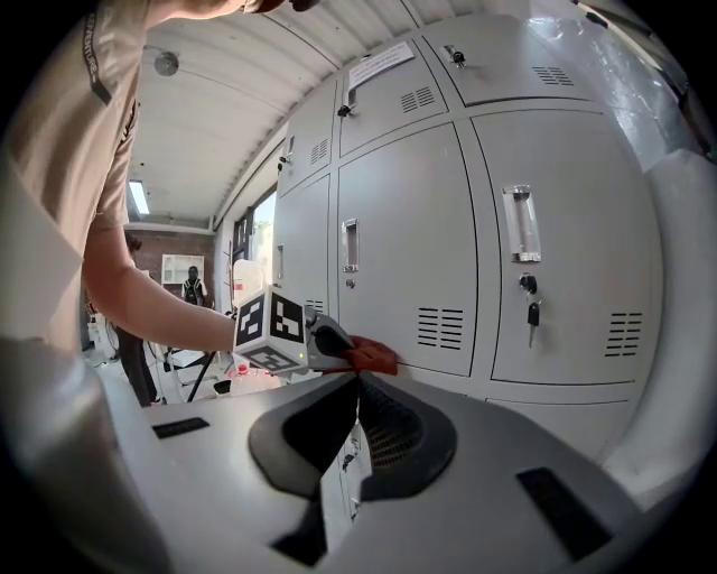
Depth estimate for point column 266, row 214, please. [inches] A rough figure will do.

87 inches.

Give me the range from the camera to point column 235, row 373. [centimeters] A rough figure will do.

104 centimeters.

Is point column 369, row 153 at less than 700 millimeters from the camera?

Yes.

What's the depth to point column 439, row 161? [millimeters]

226 millimeters.

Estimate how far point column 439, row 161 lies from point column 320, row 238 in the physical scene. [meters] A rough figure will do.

0.29 meters.

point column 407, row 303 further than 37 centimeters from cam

No.

